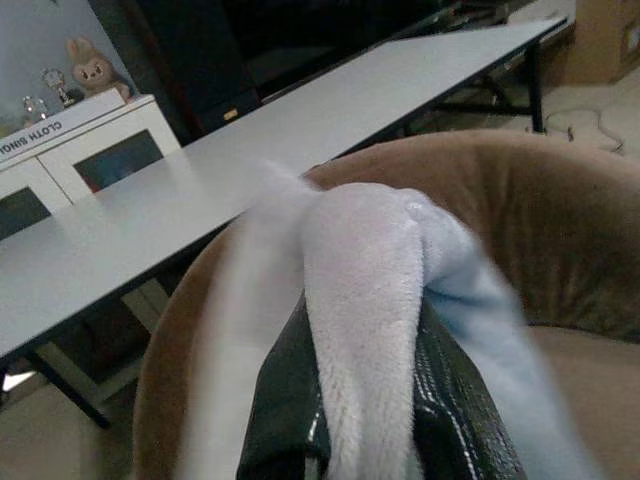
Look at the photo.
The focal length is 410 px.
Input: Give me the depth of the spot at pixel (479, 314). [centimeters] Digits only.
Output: 10.4
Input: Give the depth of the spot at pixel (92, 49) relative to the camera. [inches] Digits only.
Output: 49.7
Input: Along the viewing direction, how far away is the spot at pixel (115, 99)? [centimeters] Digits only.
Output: 117.9
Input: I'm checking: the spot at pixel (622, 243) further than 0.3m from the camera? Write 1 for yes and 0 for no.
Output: 1
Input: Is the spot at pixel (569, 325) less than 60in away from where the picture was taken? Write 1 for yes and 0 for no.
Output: 1
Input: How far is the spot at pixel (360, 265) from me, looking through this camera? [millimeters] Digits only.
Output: 72
